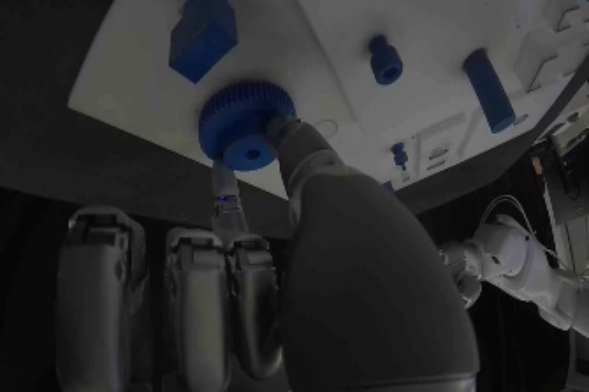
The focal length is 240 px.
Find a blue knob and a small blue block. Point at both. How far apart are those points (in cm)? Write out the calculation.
Blue knob: at (385, 65), depth: about 8.5 cm
Small blue block: at (204, 32), depth: about 6.1 cm
Gap in the image plane: about 6.6 cm
Depth gap = 8.5 - 6.1 = 2.4 cm
Straight-line distance = sqrt(gap in the image plane^2 + depth gap^2) = sqrt(6.6^2 + 2.4^2) = 7.0 cm
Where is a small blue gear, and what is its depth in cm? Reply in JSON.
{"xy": [234, 123], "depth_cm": 12.4}
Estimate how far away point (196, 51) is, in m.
0.066
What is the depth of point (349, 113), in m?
0.159
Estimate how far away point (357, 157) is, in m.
0.225
